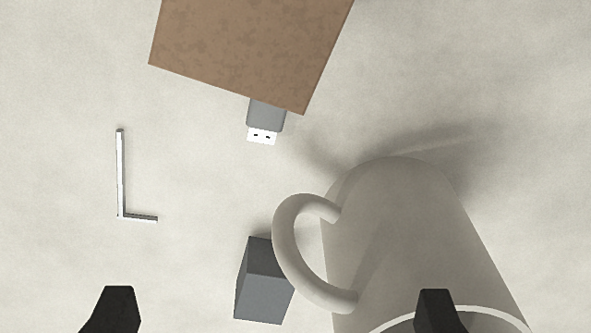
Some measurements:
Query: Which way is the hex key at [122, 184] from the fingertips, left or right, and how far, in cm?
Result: 8.7 centimetres left
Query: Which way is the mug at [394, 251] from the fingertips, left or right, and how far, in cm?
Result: 4.7 centimetres right
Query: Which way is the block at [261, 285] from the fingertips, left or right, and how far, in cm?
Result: 1.3 centimetres left
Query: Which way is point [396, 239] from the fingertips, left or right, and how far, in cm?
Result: 4.9 centimetres right
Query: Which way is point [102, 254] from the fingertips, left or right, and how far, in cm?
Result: 11.0 centimetres left
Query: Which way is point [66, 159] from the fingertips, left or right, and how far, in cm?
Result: 11.4 centimetres left
